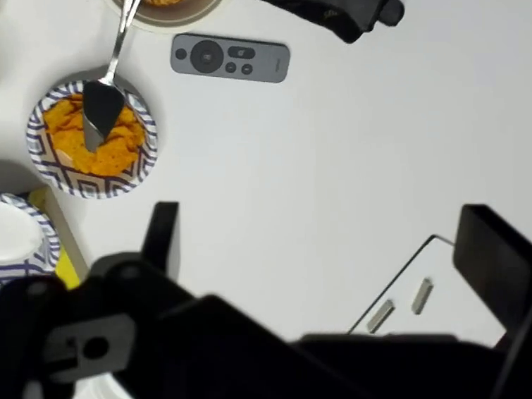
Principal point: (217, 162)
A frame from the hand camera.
Where in 3D space is the remote, relative to the camera? Use the camera axes x forward, y right, z down and give the answer in centimetres. [60.2, 1.5, -12.1]
